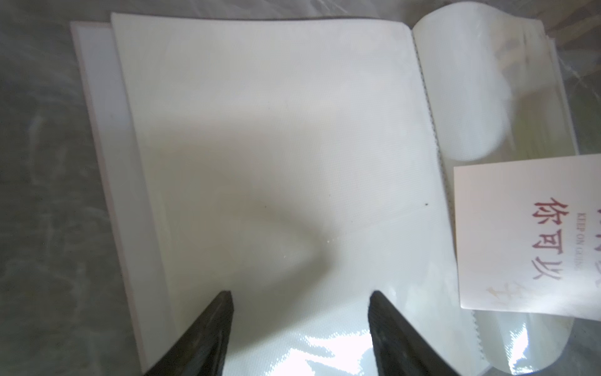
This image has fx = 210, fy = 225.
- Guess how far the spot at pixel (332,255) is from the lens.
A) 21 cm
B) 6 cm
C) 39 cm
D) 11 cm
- D) 11 cm
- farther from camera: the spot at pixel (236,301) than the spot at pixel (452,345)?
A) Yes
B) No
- B) No
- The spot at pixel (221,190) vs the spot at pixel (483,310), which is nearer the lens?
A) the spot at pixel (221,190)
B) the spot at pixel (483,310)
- A) the spot at pixel (221,190)
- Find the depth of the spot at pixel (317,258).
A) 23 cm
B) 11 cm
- B) 11 cm
